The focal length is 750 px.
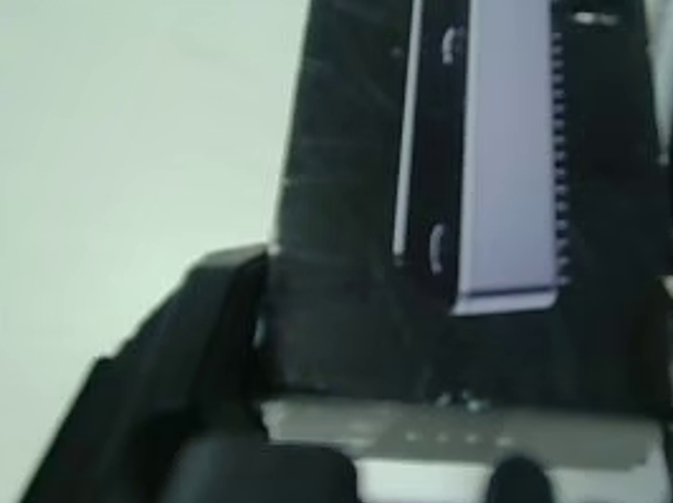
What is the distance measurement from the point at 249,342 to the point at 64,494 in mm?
30

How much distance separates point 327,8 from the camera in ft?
0.41

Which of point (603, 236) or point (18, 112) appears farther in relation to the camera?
point (18, 112)

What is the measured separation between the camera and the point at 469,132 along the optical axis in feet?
0.36

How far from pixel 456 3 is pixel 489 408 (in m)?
0.07

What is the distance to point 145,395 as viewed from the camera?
8.0 centimetres

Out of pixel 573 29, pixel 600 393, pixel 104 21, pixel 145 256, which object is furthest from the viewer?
pixel 104 21

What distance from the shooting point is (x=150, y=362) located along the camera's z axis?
85 millimetres

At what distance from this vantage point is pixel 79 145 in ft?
0.94

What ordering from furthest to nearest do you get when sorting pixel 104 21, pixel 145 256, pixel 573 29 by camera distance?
1. pixel 104 21
2. pixel 145 256
3. pixel 573 29

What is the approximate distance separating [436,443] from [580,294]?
0.091 ft

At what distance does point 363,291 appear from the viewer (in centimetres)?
10.0

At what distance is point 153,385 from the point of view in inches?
3.20

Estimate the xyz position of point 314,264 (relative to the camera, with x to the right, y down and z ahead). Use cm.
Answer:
(-0.3, 0.2, 10.2)

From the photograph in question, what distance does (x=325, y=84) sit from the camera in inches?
4.60

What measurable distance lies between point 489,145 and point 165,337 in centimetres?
5.3

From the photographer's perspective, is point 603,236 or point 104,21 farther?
point 104,21

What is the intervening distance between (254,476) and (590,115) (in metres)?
0.08

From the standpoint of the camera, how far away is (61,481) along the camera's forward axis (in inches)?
2.88

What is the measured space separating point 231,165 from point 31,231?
0.07 m

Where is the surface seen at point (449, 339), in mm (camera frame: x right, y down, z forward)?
(14, 11, 95)

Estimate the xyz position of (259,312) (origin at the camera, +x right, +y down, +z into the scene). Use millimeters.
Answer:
(-10, 8, 100)
